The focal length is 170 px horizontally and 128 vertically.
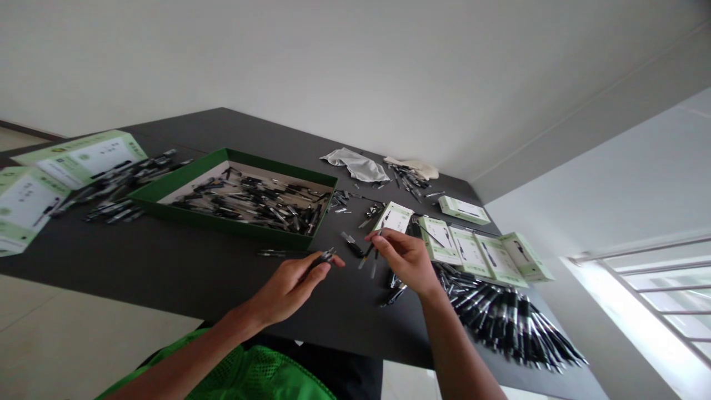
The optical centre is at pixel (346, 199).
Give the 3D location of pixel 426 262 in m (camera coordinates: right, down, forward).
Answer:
(0.113, 0.118, 0.242)

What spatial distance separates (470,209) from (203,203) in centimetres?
74.8

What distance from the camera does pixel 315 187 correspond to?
0.49 m

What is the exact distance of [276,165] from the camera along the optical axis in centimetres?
42.5

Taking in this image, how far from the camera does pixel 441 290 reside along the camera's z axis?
0.779 ft

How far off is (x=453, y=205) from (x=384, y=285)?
1.341 ft

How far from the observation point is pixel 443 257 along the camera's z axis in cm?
39.9

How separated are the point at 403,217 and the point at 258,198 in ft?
1.24

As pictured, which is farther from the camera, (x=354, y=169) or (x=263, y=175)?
(x=354, y=169)

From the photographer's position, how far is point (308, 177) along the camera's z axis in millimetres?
433

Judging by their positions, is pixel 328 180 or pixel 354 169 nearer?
pixel 328 180

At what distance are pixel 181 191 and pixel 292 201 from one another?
21.9cm

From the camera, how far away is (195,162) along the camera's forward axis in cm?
36.4

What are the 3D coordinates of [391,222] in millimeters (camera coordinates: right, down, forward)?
(117, 79, 440)

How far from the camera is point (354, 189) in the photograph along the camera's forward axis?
1.764 feet

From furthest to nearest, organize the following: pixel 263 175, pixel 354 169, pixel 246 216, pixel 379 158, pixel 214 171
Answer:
pixel 379 158, pixel 354 169, pixel 263 175, pixel 214 171, pixel 246 216

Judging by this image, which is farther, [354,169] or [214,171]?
[354,169]

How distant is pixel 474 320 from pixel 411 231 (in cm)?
24.5

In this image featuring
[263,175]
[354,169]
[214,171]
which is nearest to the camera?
[214,171]

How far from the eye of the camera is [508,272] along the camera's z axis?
40.7cm

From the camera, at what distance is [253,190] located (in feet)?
1.39

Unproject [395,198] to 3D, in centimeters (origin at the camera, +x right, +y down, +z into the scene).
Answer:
(16.2, -0.4, 56.2)

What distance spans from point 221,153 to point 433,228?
1.963 feet
